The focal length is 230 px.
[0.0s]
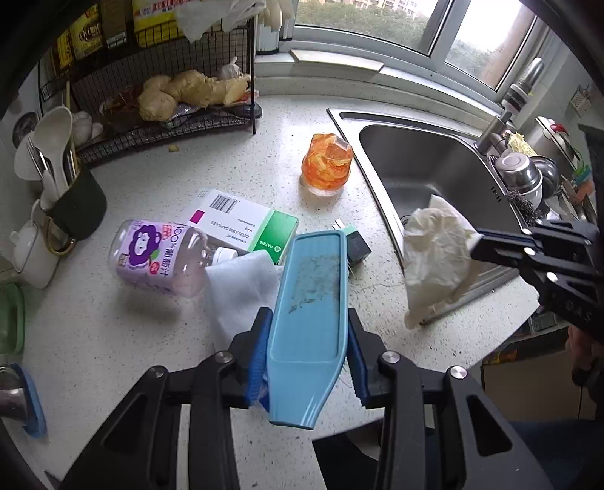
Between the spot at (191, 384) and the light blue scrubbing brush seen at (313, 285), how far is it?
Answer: 7.6 centimeters
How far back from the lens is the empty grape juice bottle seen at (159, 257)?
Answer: 17.6 centimeters
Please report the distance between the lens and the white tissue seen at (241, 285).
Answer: 17.7 centimeters
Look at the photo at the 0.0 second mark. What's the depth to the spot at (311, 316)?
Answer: 10.5 centimeters
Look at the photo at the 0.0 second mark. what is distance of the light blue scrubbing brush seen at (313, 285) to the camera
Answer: 11.9 centimeters
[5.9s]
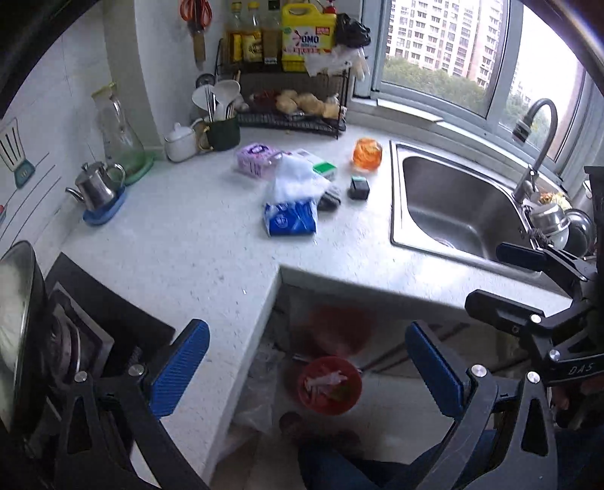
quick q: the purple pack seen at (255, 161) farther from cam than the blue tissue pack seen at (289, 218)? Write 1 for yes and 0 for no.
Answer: 1
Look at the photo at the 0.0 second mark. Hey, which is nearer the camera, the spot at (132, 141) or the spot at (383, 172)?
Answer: The spot at (132, 141)
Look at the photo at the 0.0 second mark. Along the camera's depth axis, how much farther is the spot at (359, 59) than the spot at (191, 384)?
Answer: 32.4 centimeters
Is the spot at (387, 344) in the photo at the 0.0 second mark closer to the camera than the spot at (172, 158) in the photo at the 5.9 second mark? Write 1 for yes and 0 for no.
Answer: 1
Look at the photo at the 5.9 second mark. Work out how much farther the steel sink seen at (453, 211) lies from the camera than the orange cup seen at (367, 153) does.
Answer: 21.2 centimeters
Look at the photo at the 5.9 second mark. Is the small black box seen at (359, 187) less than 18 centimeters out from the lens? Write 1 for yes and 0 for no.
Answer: 0
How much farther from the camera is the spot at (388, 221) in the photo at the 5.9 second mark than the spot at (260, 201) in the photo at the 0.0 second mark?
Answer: 10.3 centimeters
